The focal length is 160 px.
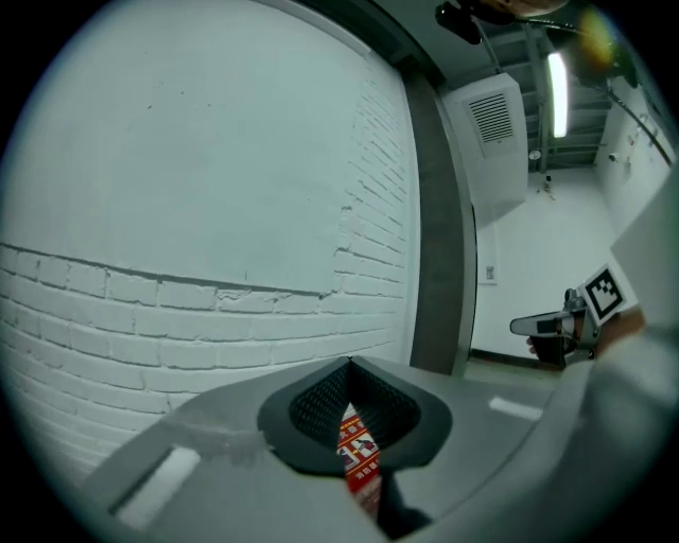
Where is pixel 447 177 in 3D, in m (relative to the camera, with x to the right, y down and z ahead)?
(0.504, -0.466, 0.623)

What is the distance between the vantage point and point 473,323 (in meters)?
2.046

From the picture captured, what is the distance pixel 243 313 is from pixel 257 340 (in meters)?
0.070

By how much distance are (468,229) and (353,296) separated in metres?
0.655

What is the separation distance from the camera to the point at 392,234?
0.614 metres

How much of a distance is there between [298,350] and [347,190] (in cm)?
48.5

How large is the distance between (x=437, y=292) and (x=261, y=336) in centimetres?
65.6

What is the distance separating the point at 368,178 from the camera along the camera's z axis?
0.534 metres

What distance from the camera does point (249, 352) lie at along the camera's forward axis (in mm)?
305

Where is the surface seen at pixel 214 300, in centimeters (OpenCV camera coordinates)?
(-25.3, 5.3, 26.7)

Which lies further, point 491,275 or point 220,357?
point 491,275

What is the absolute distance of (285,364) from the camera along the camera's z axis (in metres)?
0.355

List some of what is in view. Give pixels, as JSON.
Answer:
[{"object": "box", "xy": [358, 455]}]

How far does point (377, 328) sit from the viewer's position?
1.835ft

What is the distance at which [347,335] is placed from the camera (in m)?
0.475

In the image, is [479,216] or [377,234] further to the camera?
[479,216]

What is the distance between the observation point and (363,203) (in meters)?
0.516

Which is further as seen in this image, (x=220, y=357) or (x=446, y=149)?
(x=446, y=149)
